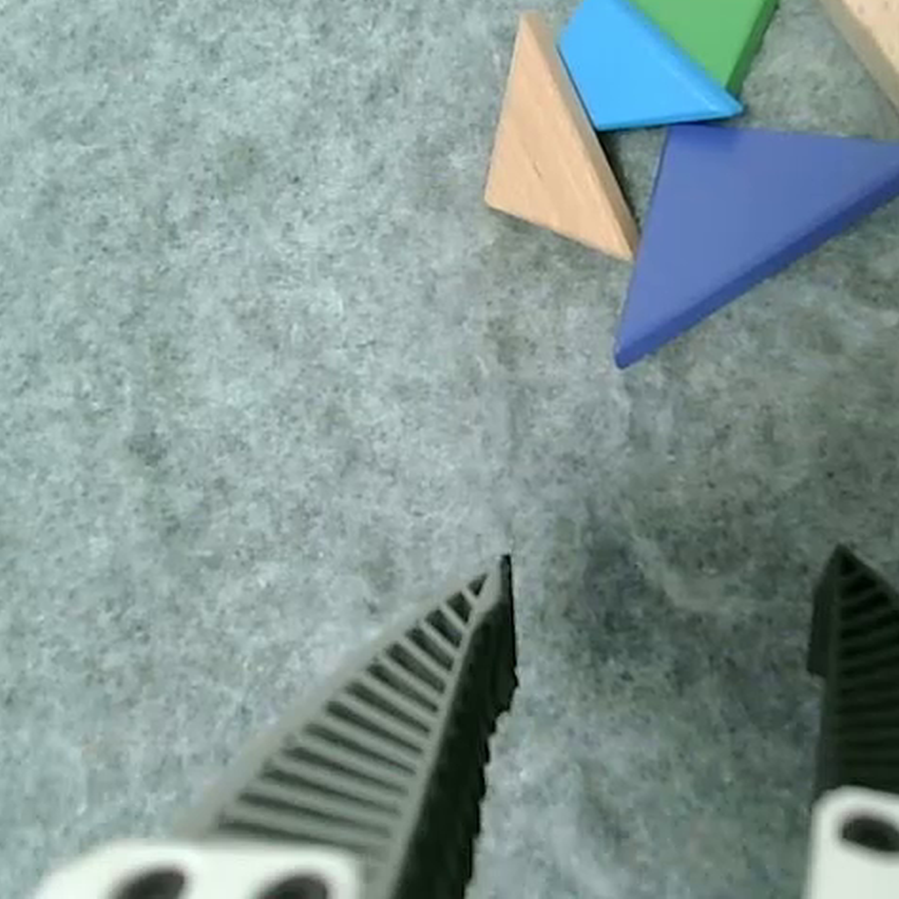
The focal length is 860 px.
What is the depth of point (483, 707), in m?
0.10
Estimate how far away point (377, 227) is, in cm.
16.1
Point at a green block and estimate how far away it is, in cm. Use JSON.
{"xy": [719, 23], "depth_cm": 14.9}
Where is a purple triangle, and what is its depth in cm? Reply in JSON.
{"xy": [747, 200], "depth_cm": 14.0}
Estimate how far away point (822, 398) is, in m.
0.13
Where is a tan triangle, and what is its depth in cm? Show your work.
Pixel: (550, 172)
Opposite edges: (489, 176), (591, 130)
Size in the image = √((591 - 489)² + (176 - 130)²) = 112 px
Actual size ≈ 1.9 cm
Distance from the camera = focal length × actual size / size in the image = 860 × 1.9 / 112 = 14.6 cm
